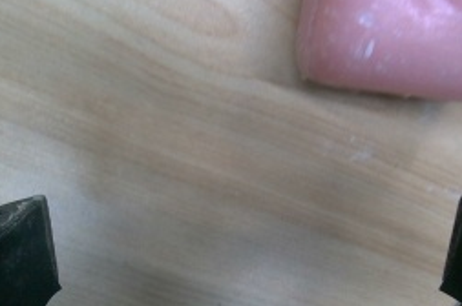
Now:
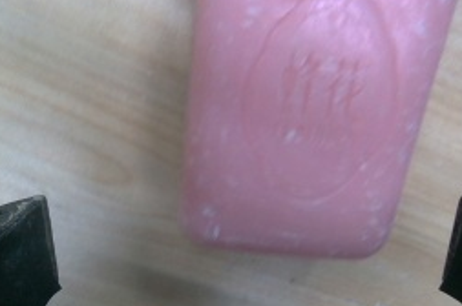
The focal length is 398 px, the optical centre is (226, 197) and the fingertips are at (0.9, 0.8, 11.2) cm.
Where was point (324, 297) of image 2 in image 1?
[428, 187]
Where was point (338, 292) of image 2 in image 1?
[444, 181]
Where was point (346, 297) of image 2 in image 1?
[450, 188]
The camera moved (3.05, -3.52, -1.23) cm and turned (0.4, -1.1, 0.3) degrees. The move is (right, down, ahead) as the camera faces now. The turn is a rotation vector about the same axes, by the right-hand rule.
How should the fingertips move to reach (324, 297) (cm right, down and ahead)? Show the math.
In image 1: (428, 187)
Lens distortion: small
With the camera's turn undone = (428, 187) rotated by (-0.4, 1.1, -0.3) degrees = (438, 189)
Disparity in x = 438 − 324 = 114 px
Pixels from centre = 438 − 226 = 212 px
Depth = (focal length × move right − pixels from centre × move ahead) / disparity = (398 × 3.05 − 212 × (-1.23)) / 114 = (1213.9 − (-260.76)) / 114 = 1474.66 / 114 = 12.9 cm
Right of the camera = (x − centre x) × depth / focal length = (324 − 226) × 12.9 / 398 = 3.2 cm
Down from the camera = (y − centre y) × depth / focal length = (297 − 197) × 12.9 / 398 = 3.2 cm
Offset = (right, down, depth) − fingertips = (3.2, 3.2, 12.9) − (0.9, 0.8, 11.2) = (2.3, 2.4, 1.7) cm
Between the fingers? no
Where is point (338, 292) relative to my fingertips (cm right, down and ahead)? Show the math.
In image 1: (444, 181)
Lens distortion: small
With the camera's turn undone = (444, 181) rotated by (-0.4, 1.1, -0.3) degrees = (454, 182)
Disparity in x = 454 − 338 = 116 px
Pixels from centre = 454 − 226 = 228 px
Depth = (focal length × move right − pixels from centre × move ahead) / disparity = (398 × 3.05 − 228 × (-1.23)) / 116 = (1213.9 − (-280.44)) / 116 = 1494.34 / 116 = 12.9 cm
Right of the camera = (x − centre x) × depth / focal length = (338 − 226) × 12.9 / 398 = 3.6 cm
Down from the camera = (y − centre y) × depth / focal length = (292 − 197) × 12.9 / 398 = 3.1 cm
Offset = (right, down, depth) − fingertips = (3.6, 3.1, 12.9) − (0.9, 0.8, 11.2) = (2.7, 2.3, 1.7) cm
Between the fingers? no
